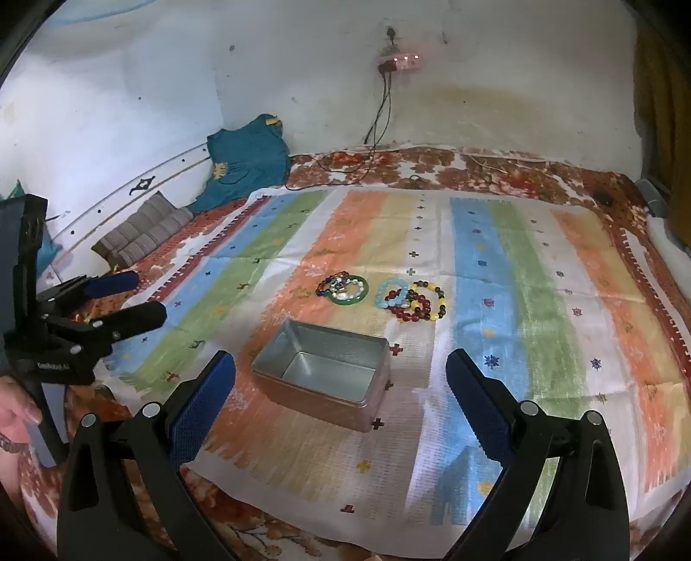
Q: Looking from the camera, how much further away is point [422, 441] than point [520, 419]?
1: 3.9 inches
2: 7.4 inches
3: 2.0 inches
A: 2: 7.4 inches
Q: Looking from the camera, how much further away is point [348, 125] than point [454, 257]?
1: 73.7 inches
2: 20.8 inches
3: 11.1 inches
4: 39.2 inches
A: 2: 20.8 inches
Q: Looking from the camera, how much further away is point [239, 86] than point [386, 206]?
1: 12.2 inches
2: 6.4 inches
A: 1: 12.2 inches
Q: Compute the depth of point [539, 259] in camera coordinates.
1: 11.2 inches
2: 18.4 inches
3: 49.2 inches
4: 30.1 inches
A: 2: 18.4 inches
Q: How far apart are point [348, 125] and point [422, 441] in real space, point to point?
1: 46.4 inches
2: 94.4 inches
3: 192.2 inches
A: 1: 46.4 inches
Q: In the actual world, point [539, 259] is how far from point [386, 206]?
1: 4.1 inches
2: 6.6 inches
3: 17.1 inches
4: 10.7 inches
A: 3: 17.1 inches
